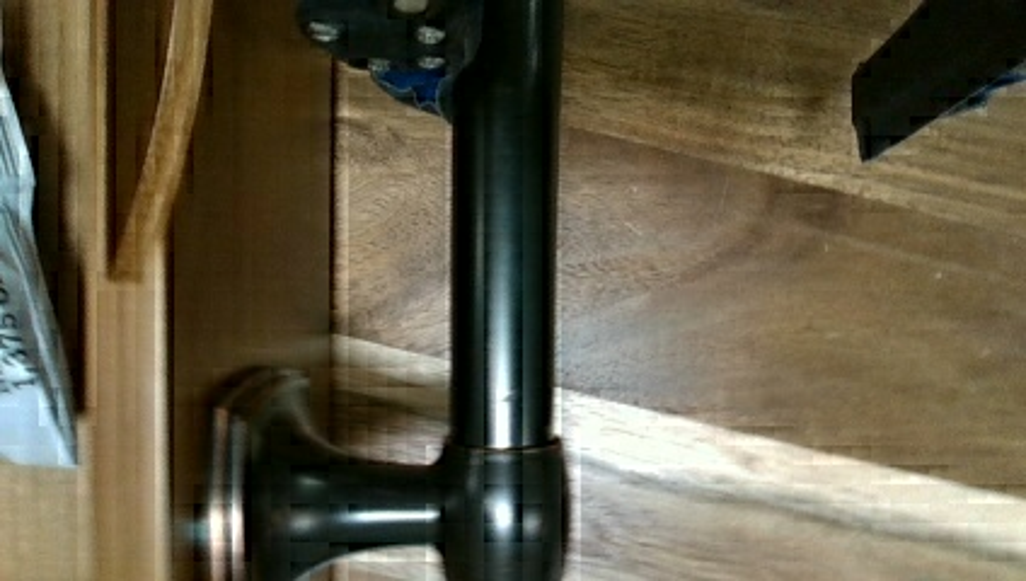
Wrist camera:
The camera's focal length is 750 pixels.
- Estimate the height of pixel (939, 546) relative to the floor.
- 0 mm
